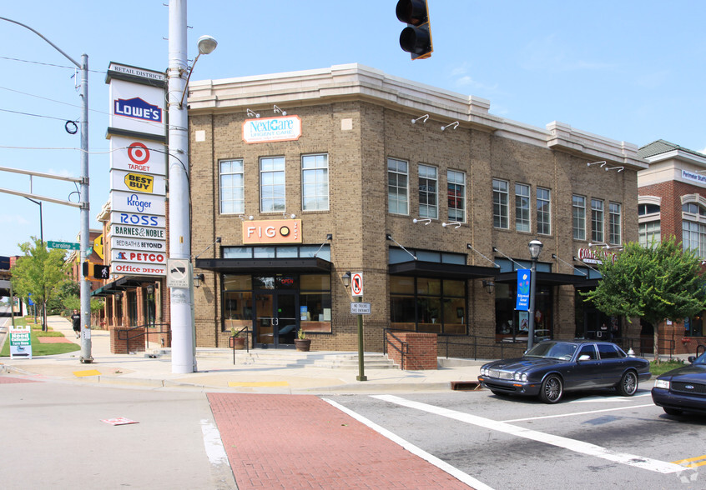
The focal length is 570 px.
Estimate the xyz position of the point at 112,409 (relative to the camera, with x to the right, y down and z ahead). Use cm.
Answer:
(-454, 311, 1076)

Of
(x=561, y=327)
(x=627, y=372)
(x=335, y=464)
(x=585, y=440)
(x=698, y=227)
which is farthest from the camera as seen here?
(x=698, y=227)

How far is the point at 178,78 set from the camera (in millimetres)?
16047

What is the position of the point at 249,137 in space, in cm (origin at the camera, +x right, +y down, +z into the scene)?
(-394, -410, 2180)

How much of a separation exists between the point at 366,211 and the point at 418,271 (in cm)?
290

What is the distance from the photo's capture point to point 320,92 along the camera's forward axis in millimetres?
21062

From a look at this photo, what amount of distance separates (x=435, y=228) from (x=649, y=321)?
32.1ft

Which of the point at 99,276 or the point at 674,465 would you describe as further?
the point at 99,276

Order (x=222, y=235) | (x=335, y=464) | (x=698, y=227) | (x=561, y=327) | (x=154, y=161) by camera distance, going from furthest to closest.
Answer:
(x=698, y=227) > (x=561, y=327) > (x=222, y=235) > (x=154, y=161) > (x=335, y=464)

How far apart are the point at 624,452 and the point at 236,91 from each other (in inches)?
728

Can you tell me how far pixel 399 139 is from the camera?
73.0ft

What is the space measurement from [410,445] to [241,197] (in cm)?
1532

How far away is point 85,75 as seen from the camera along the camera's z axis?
19188 mm

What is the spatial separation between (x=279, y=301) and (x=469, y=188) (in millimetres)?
9266

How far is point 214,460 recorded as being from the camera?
7230 mm

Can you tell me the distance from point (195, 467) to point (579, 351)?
31.8 feet

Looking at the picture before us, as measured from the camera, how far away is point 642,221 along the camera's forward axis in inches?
1420

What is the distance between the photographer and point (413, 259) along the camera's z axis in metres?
22.2

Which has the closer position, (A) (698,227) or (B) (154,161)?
(B) (154,161)

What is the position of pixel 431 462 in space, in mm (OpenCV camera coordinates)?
(1010, 2813, 7375)

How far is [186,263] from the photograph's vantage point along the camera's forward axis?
615 inches

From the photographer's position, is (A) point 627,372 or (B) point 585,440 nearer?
(B) point 585,440

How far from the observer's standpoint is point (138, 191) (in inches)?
714
